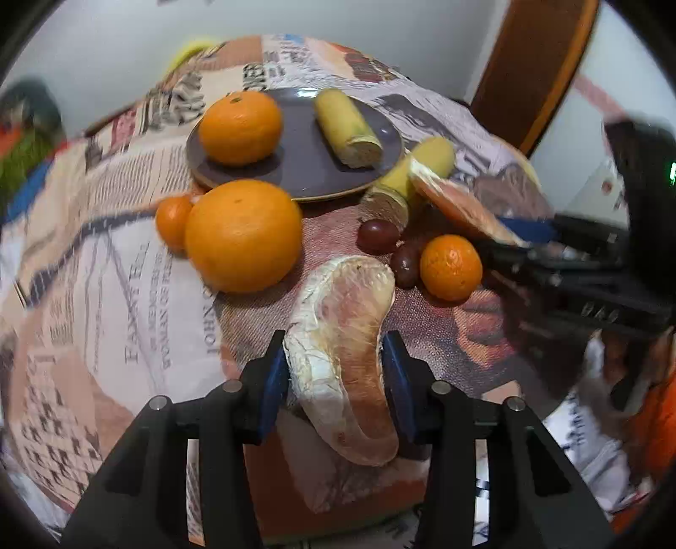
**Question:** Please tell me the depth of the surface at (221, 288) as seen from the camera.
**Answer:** 11.5 centimeters

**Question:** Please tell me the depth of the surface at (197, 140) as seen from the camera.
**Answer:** 17.9 centimeters

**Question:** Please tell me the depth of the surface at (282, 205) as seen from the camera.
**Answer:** 11.7 centimeters

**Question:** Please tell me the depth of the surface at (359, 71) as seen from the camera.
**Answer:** 39.0 centimeters

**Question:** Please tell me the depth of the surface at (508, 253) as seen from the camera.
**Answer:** 12.5 centimeters

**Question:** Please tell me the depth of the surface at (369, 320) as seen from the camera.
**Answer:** 11.4 centimeters

